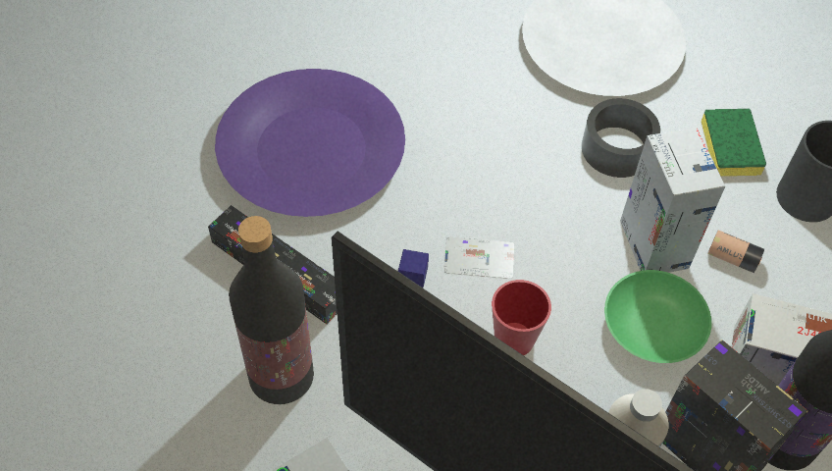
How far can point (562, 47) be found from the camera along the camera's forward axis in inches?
60.50

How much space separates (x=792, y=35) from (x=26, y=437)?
1.180 metres

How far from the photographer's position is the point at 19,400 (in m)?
1.213

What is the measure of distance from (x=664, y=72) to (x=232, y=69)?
611mm

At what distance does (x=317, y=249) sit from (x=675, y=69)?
0.572m

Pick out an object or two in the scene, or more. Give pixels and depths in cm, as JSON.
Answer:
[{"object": "cube", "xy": [414, 266], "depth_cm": 128.8}, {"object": "bowl", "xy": [657, 316], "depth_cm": 129.0}]

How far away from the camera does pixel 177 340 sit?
126.1 centimetres

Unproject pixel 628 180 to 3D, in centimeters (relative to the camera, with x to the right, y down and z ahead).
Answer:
(28.2, -7.4, 141.0)

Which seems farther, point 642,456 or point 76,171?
point 76,171

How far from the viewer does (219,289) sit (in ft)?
4.269

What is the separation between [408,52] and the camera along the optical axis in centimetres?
153.0

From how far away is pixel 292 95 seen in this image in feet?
4.807

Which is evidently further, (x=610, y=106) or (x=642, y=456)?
(x=610, y=106)

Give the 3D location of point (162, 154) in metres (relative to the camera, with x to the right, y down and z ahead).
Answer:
(-0.338, -0.108, 1.416)

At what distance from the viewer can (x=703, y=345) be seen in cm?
124.4

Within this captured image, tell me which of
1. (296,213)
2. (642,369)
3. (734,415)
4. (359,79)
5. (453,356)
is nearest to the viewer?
(453,356)

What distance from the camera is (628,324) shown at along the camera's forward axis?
128.2cm

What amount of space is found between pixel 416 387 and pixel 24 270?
0.609 metres
